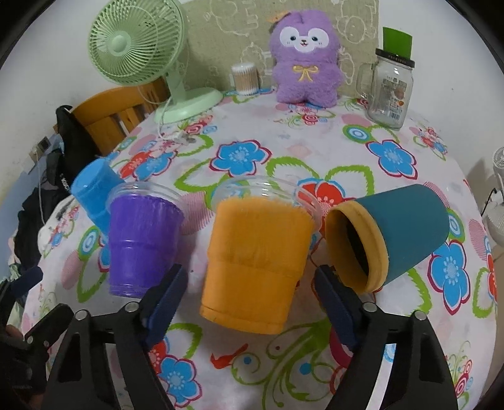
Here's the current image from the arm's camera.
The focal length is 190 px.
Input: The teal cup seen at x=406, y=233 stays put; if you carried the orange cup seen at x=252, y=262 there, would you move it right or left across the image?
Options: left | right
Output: right
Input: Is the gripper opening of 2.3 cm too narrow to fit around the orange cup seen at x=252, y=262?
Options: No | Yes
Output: Yes
